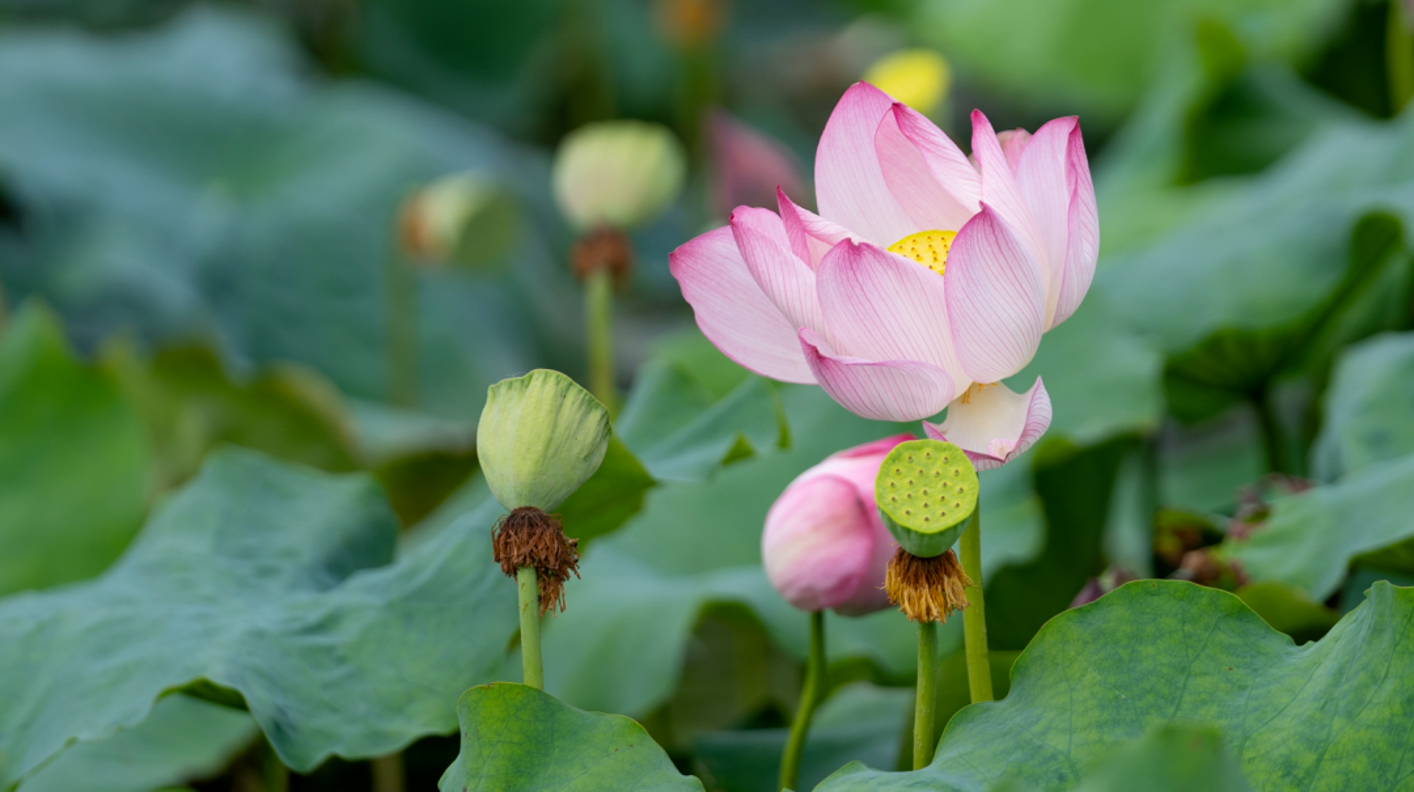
Comparing the green seed pod at (541, 439) and the unopened bud at (832, 534), the more distant object is the unopened bud.
The lotus flower at (907, 274) is roughly 7 inches across.
